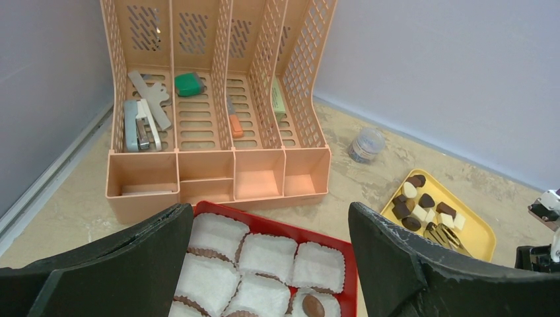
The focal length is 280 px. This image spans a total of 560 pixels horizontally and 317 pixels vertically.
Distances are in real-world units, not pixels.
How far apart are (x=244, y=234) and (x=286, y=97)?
32.6 centimetres

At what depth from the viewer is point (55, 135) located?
44.2 cm

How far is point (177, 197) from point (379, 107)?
51.7 cm

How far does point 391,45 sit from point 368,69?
68 mm

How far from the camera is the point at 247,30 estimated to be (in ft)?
1.747

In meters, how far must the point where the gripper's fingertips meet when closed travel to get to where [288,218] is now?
0.345

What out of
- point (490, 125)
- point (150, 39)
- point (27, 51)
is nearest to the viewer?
point (27, 51)

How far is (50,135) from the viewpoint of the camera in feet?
1.425

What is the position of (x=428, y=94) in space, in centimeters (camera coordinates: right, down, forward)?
(32.3, -14.8, 62.9)

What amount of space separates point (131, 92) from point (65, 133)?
0.419 feet

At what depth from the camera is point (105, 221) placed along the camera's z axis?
15.63 inches

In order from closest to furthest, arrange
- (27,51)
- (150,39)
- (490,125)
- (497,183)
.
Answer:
(27,51) < (150,39) < (490,125) < (497,183)

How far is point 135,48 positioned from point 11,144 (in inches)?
9.75

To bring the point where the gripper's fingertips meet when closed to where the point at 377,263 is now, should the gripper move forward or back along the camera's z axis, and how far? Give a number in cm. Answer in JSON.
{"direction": "back", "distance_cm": 4.4}

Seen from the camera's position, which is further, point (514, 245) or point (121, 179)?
point (514, 245)

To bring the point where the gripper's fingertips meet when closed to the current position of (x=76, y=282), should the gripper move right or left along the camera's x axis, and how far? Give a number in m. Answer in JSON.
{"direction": "left", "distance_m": 0.040}

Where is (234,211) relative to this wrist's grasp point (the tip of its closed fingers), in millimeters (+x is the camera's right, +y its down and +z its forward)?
(-65, 47, 266)

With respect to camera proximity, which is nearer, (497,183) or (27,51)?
(27,51)

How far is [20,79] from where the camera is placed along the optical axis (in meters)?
0.362

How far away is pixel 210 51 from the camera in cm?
55.3

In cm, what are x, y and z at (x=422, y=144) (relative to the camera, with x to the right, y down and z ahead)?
(35.2, -4.3, 71.7)

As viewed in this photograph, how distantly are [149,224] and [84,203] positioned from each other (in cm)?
38.0

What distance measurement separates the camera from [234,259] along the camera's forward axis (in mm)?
406

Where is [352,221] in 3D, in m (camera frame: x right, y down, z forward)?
(0.034, 0.029, 0.139)

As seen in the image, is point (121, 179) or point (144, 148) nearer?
point (121, 179)

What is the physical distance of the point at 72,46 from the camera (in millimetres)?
427

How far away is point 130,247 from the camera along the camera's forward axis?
0.286 feet
